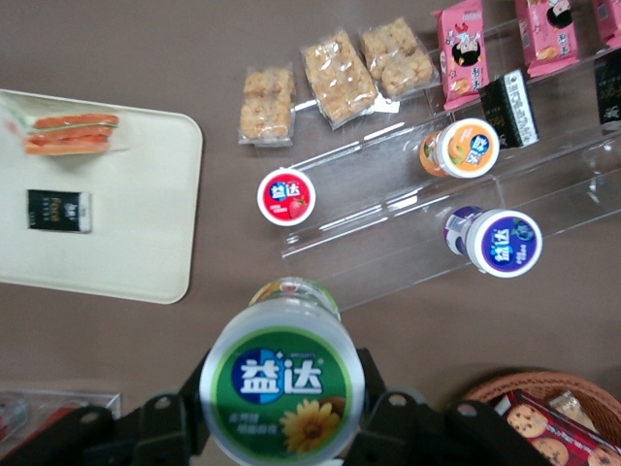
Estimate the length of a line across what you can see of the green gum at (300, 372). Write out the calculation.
Physical size ≈ 5.3 cm
Opposite edges: (203, 417), (354, 348)
Size in pixels = √((354 - 203)² + (417 - 348)²) = 166 px
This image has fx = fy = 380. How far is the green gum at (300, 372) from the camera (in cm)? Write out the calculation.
Distance = focal length × physical size / size in pixels = 380 × 5.3 / 166 = 12.1 cm
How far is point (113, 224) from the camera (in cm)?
52.9
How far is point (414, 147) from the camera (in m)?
0.508
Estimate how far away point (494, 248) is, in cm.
29.7
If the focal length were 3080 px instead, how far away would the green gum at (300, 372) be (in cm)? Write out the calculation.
Distance = focal length × physical size / size in pixels = 3080 × 5.3 / 166 = 98.3 cm
